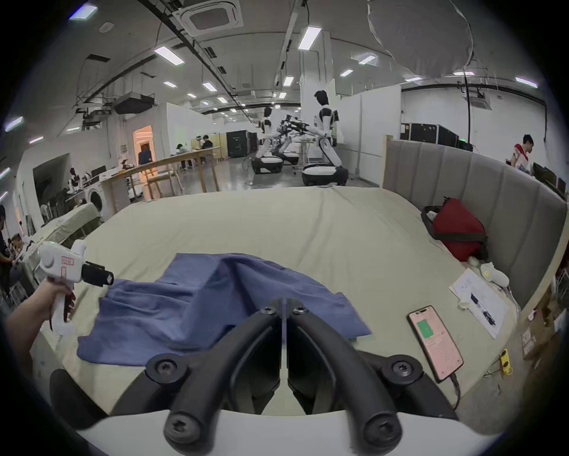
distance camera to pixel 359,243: 48 cm
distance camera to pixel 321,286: 33 cm
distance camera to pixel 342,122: 315 cm
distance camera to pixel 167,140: 491 cm
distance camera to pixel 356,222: 60 cm
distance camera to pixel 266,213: 70 cm
